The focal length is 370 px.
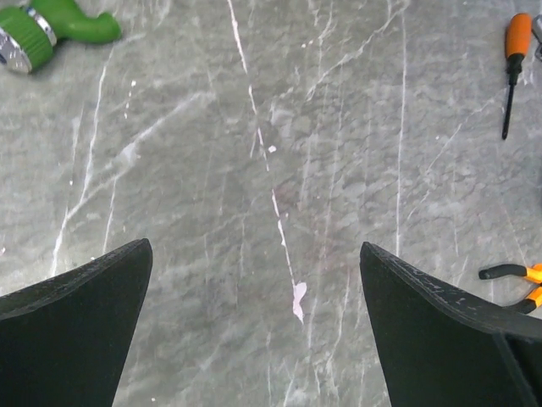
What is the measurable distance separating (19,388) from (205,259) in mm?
218

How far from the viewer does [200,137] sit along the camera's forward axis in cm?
30.9

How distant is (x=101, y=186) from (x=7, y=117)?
0.080 meters

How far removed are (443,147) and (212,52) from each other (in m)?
0.268

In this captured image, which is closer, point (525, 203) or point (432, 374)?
point (432, 374)

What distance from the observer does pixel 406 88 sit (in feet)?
1.343

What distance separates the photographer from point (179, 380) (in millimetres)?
262

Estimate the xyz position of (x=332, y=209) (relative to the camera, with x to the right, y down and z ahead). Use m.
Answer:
(0.057, 0.006, 0.339)

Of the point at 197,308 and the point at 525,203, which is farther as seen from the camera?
the point at 525,203

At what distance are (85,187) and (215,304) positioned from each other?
0.131 metres

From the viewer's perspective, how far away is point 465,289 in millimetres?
376

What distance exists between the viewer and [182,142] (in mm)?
302

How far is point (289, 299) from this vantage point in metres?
0.305

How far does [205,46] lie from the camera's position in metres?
0.330

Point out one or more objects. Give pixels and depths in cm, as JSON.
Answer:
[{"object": "green nozzle", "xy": [38, 30], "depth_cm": 25.0}]

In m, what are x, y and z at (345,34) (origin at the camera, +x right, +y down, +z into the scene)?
(0.081, -0.183, 0.395)

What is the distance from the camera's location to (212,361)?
27.2cm

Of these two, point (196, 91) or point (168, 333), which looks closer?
point (168, 333)
